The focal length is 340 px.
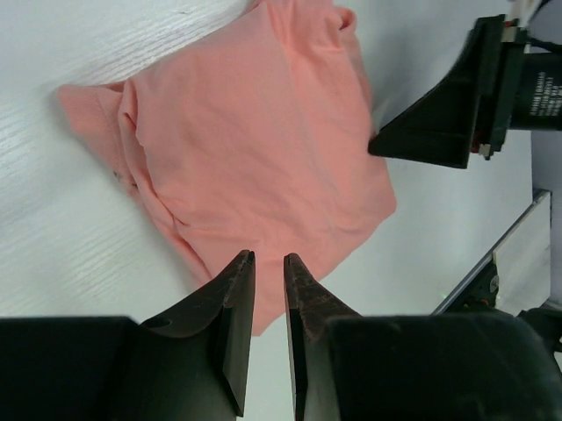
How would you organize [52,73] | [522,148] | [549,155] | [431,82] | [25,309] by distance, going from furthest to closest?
[549,155] > [522,148] > [431,82] > [25,309] > [52,73]

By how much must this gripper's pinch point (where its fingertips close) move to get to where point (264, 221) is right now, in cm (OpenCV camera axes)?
(-0.9, -1.2, 11.5)

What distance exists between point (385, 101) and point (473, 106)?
108mm

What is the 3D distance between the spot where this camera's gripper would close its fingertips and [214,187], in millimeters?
103

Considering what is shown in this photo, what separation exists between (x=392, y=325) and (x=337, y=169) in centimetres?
26.1

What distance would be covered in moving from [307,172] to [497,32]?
0.15 metres

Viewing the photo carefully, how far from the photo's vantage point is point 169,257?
25.3cm

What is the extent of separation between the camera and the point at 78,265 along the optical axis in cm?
22.0

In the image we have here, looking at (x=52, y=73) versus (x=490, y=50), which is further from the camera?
(x=490, y=50)

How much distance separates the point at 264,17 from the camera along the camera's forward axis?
229 mm

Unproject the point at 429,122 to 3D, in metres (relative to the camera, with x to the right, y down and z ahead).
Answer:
(0.113, -0.072, 0.263)

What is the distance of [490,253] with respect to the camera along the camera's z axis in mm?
547

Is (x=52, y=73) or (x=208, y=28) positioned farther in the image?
(x=208, y=28)

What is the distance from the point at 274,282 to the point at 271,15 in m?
0.20

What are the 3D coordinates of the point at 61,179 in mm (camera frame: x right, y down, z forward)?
(-133, -22, 204)

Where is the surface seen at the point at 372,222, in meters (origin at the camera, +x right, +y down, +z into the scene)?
(0.085, 0.007, 0.329)

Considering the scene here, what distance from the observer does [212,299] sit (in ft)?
0.29

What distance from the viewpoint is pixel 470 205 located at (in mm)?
476

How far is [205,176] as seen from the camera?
231 millimetres

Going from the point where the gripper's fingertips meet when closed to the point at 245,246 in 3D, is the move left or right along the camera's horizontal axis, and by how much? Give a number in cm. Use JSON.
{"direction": "left", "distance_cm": 2.3}

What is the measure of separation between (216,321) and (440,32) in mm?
399

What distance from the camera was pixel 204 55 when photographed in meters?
0.20

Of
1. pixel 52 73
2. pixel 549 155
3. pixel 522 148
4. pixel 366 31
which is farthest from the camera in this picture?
pixel 549 155

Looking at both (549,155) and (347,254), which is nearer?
(347,254)

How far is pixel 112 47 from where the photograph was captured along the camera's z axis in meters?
0.20

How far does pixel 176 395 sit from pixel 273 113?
0.717ft

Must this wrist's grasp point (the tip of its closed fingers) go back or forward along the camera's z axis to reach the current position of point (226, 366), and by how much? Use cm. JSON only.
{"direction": "back", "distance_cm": 7.9}
